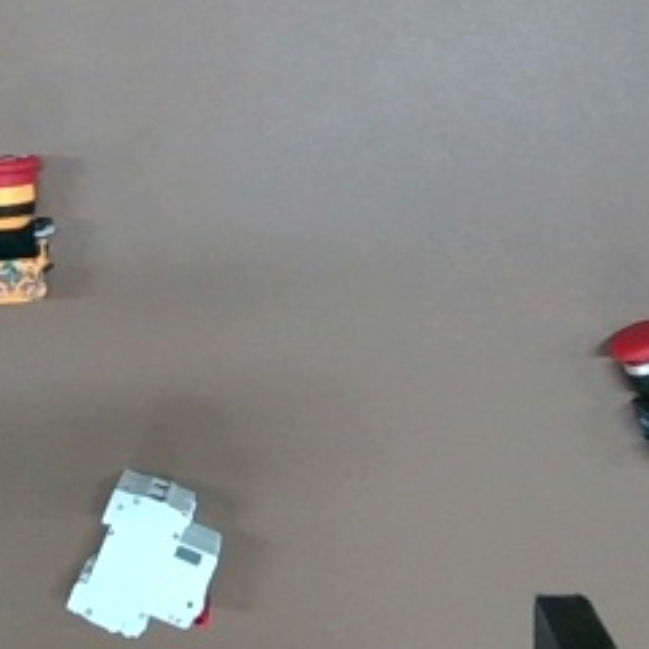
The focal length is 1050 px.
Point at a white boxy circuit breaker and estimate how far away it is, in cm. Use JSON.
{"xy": [145, 558], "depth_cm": 56.3}
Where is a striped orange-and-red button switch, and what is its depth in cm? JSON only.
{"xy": [12, 215], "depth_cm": 55.4}
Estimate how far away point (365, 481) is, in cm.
59.6
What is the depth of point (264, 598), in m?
0.602
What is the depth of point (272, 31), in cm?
57.1
